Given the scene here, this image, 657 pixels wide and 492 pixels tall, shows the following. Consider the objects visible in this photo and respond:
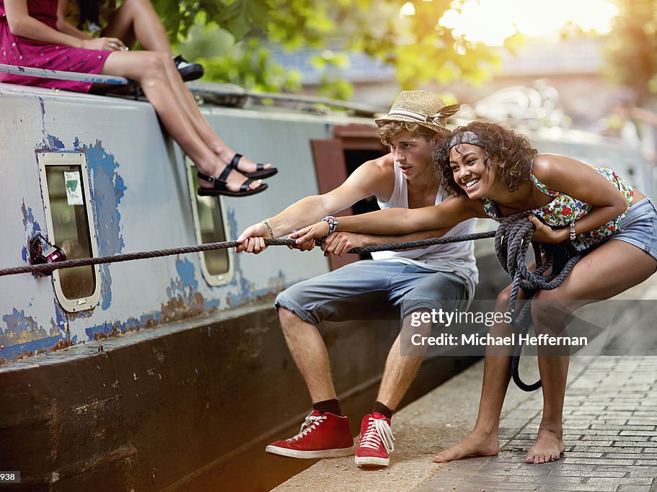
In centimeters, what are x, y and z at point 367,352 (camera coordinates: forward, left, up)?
(690, -29, -81)

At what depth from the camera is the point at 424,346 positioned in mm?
4473

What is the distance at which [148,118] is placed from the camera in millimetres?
5222

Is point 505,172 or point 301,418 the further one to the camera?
point 301,418

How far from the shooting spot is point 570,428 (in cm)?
527

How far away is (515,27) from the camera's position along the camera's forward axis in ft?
27.4

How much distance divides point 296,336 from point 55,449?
4.15ft

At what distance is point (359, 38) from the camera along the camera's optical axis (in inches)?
443

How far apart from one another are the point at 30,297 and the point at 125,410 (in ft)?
2.36

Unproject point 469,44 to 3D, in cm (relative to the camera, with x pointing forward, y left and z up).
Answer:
(889, -137, 197)

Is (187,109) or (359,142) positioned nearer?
(187,109)

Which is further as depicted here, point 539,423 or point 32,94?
point 539,423

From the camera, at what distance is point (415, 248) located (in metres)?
4.76

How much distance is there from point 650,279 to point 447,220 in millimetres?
7319

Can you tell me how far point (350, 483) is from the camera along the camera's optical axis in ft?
14.2

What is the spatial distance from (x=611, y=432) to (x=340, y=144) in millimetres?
3118

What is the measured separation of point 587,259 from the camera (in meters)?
4.43

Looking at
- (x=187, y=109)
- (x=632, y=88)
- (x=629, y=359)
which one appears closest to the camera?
(x=187, y=109)

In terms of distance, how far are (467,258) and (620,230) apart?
921 mm

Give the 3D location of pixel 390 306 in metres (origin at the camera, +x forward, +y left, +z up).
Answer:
(4.86, -0.33, -0.32)

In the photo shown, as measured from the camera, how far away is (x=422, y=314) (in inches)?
177

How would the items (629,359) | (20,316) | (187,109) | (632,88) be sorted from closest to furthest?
(20,316) → (187,109) → (629,359) → (632,88)

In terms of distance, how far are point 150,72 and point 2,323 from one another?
1.79m
